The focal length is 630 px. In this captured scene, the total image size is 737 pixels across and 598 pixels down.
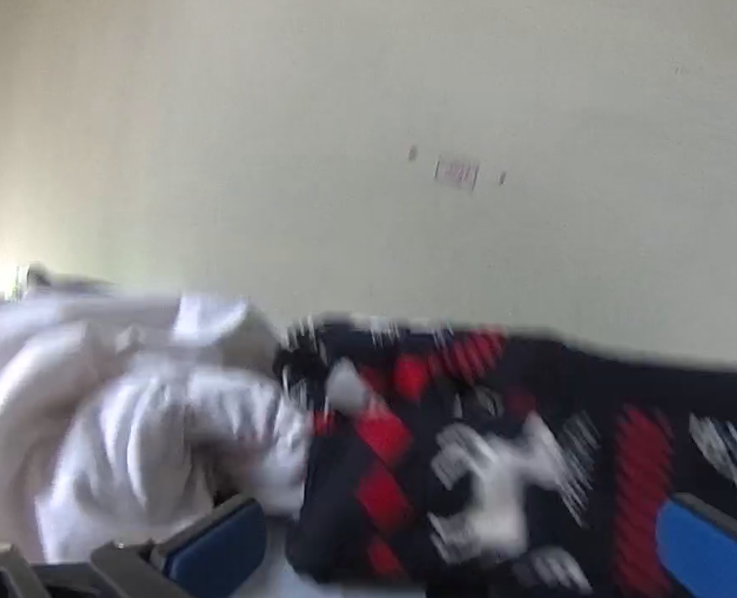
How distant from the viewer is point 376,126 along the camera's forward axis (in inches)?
21.14

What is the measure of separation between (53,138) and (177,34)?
0.16m

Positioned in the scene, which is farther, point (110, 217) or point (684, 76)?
point (110, 217)

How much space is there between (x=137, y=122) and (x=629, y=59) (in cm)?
45.6

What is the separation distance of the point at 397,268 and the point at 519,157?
5.72 inches

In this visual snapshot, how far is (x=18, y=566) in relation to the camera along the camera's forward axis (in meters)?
0.08

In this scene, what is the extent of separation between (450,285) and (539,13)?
25.9cm

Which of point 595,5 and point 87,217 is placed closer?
point 595,5

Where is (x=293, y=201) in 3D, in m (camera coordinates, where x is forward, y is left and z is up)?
(0.555, 0.067, 0.086)

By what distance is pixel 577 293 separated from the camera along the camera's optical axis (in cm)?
54.3

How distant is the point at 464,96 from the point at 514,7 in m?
0.10

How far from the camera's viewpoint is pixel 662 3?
19.26 inches

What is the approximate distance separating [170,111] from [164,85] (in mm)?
27

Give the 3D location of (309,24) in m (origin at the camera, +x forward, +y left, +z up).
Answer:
(0.527, 0.059, 0.246)

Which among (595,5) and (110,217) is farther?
(110,217)

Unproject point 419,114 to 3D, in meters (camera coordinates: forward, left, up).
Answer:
(0.532, -0.041, 0.161)

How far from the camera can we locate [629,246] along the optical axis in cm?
53.1

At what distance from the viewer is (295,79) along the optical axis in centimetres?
53.7

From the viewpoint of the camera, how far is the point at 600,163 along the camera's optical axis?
0.52m

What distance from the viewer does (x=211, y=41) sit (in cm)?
53.9

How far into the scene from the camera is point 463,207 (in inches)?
21.29
